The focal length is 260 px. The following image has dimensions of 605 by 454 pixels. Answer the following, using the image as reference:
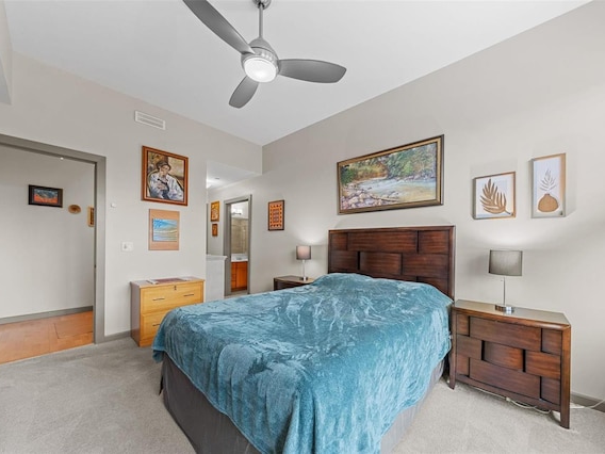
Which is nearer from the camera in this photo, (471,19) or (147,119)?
(471,19)

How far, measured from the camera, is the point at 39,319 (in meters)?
4.35

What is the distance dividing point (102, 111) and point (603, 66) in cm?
513

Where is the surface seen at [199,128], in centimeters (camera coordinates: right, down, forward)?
(-167, -161, 440)

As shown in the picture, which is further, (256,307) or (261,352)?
(256,307)

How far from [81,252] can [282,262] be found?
3.55 m

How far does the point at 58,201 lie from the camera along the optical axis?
4.61 m

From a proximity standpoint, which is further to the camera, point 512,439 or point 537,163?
point 537,163

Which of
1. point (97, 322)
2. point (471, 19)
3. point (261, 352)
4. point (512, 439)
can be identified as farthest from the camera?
point (97, 322)

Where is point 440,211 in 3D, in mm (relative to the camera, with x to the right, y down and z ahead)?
(1544, -173, 2881)

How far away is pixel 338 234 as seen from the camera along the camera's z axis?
3.83 metres

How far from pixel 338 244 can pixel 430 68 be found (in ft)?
7.89

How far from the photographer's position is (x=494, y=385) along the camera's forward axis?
82.4 inches

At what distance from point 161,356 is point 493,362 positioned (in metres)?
2.71

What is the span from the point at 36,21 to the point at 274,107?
2415mm

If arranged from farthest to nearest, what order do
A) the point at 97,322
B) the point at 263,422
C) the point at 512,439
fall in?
the point at 97,322 > the point at 512,439 > the point at 263,422

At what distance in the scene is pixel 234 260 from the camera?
6.46m

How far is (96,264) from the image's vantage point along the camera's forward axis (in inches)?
135

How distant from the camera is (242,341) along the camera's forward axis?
151 cm

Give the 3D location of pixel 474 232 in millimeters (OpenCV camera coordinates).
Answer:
(1763, 59, 2627)

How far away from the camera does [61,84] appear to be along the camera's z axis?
317 centimetres

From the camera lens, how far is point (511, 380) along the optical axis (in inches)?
79.2

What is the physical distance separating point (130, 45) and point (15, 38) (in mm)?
1067
